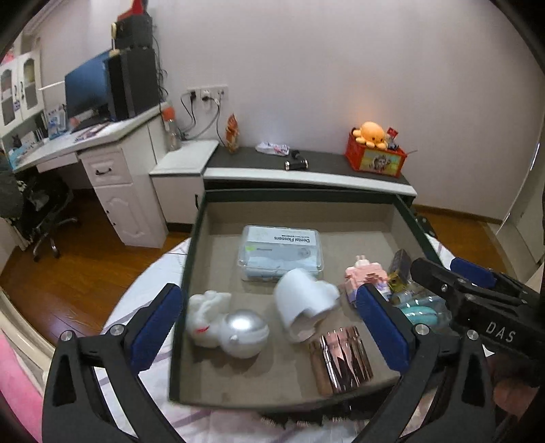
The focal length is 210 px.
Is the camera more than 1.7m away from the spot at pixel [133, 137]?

No.

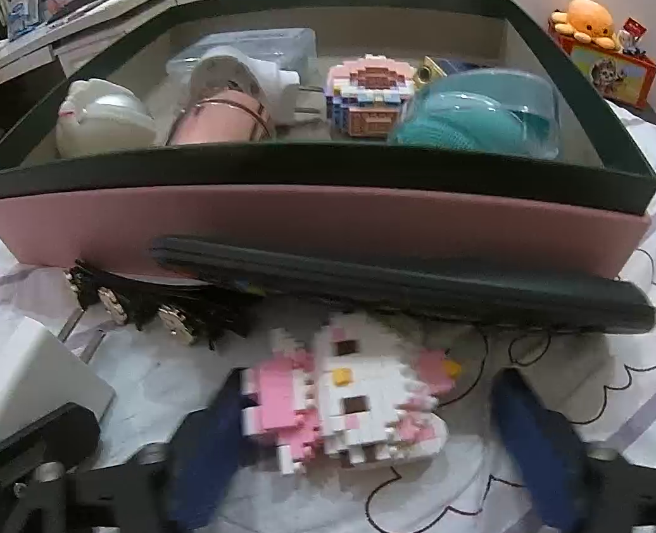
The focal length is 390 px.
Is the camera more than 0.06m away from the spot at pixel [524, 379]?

Yes.

